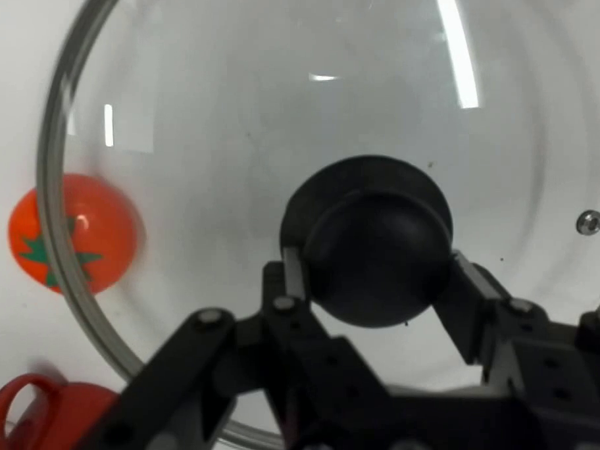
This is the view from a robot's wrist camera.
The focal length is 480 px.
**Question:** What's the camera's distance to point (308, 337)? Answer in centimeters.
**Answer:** It's 11.0 centimeters away.

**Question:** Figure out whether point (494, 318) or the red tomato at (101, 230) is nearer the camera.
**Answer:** Point (494, 318), it seems.

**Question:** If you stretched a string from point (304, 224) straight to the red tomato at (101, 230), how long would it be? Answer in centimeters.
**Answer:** roughly 11.3 centimeters

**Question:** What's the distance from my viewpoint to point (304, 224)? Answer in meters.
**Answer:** 0.166 meters or so.

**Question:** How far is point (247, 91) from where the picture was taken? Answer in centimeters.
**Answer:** About 23.4 centimeters.

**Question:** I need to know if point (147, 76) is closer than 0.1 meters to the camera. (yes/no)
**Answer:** No.

